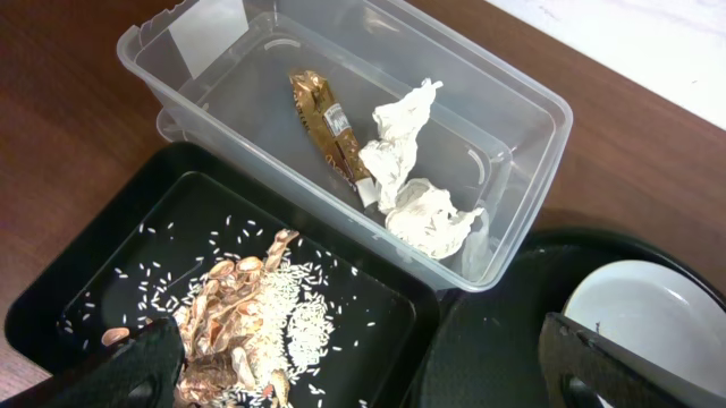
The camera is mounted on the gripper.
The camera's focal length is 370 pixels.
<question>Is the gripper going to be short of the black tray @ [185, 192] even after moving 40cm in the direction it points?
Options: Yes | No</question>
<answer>No</answer>
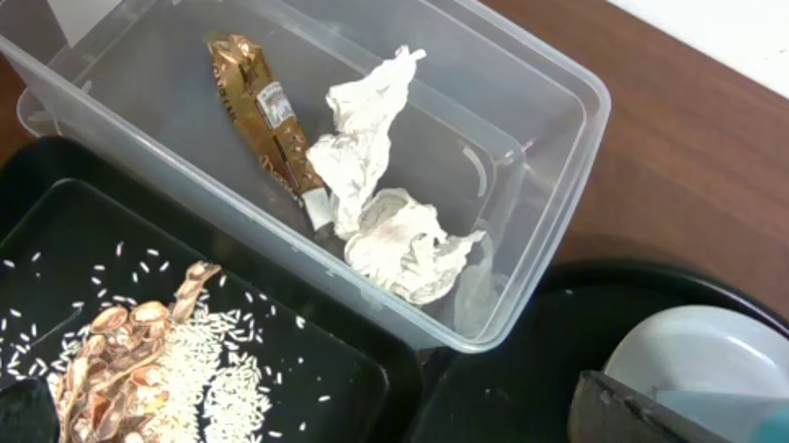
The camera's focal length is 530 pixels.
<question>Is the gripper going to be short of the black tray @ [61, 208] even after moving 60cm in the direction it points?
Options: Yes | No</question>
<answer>No</answer>
